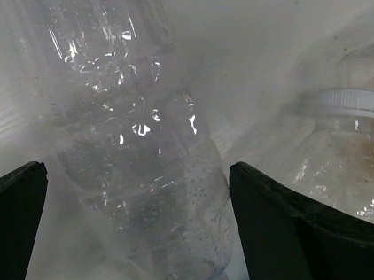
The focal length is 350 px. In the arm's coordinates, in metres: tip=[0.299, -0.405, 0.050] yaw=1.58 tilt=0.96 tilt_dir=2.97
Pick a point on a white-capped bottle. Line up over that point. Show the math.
White-capped bottle: at (344, 105)
Going straight down, the gripper lands at: (129, 167)
Gap right in the image ≈ 0.099 m
Gap up in the image ≈ 0.029 m
Image right, in the arm's axes = (cos(yaw), sin(yaw)) = (cos(1.58), sin(1.58)) = (-0.009, 1.000)
Image up, in the arm's axes = (-sin(yaw), cos(yaw)) = (-1.000, -0.009)
Move = gap right * image right + gap up * image up = 0.099 * (-0.009, 1.000) + 0.029 * (-1.000, -0.009) = (-0.030, 0.099) m
Target = tip + move = (0.299, -0.405) + (-0.030, 0.099) = (0.269, -0.306) m
Length of the move = sqrt((-0.030)^2 + 0.099^2) = 0.103 m
Lined up before the move (within 0.02 m)? 0.103 >= 0.02, so no
